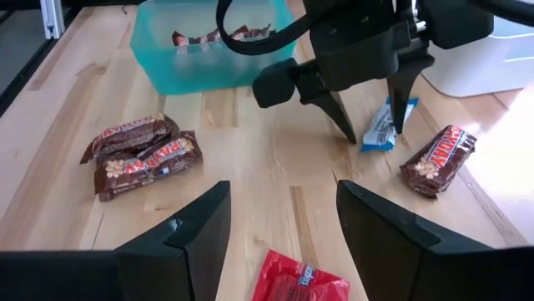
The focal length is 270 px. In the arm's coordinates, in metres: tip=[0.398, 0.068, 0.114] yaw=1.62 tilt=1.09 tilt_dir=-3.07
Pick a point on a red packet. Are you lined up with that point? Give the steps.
Red packet: at (299, 281)
Spot straight below the gripper: (287, 282)
Error right in the picture ≈ 0.009 m
Error up in the picture ≈ 0.001 m
Picture right, in the arm's axes = (cos(yaw), sin(yaw)) = (cos(1.62), sin(1.62)) = (-0.049, 0.999)
Picture up, in the arm's axes = (-sin(yaw), cos(yaw)) = (-0.999, -0.049)
Move = error right × picture right + error up × picture up = 0.009 × (-0.049, 0.999) + 0.001 × (-0.999, -0.049) = (-0.001, 0.009) m
Target = tip + move = (0.398, 0.068) + (-0.001, 0.009) = (0.397, 0.077) m
Length of the move = √((-0.001)² + 0.009²) = 0.009 m
Lined up (within 0.02 m)? 0.009 < 0.02, so yes
